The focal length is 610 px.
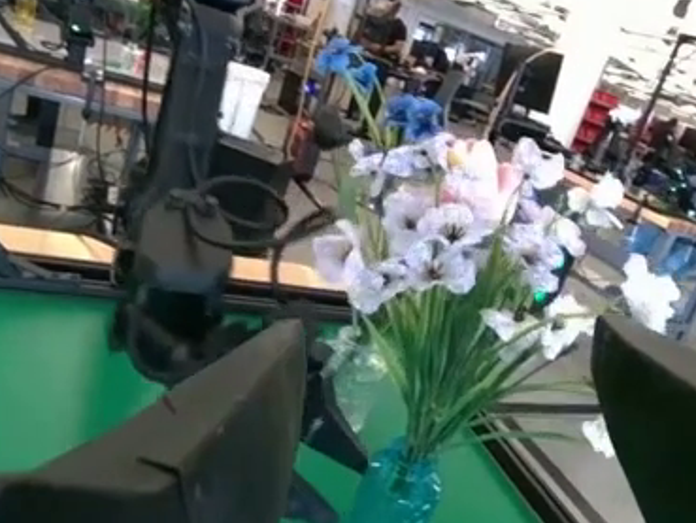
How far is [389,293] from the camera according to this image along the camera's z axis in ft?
1.12

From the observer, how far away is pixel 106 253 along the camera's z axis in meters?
0.83

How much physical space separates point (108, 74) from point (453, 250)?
1974mm

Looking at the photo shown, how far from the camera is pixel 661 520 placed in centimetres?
8.3

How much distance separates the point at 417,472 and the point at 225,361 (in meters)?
0.36

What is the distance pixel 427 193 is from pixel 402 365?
11.2 centimetres

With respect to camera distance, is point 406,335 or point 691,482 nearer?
point 691,482

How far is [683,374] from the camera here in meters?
0.08

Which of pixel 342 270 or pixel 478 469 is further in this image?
pixel 478 469

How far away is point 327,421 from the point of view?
1.564ft

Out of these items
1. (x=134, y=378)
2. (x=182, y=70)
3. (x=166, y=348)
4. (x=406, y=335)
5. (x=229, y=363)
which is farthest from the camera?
(x=134, y=378)

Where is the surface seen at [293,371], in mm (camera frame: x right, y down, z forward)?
(-8, 17, 94)

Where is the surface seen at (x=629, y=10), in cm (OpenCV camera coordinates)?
(209.6, -187.1, 436.7)

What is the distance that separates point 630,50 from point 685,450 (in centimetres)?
509.3

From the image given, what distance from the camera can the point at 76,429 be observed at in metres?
0.55

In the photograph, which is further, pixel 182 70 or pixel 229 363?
pixel 182 70

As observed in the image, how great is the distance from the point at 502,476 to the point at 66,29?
205.2 cm

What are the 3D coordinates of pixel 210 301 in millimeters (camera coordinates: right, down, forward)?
(-88, 25, 402)

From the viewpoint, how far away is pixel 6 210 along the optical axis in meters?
2.40

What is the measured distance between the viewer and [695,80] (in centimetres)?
427.7

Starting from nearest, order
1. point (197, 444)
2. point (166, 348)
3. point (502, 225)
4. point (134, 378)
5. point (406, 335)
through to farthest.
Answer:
point (197, 444)
point (502, 225)
point (406, 335)
point (166, 348)
point (134, 378)

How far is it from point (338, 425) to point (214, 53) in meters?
0.31

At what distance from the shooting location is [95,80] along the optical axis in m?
1.96
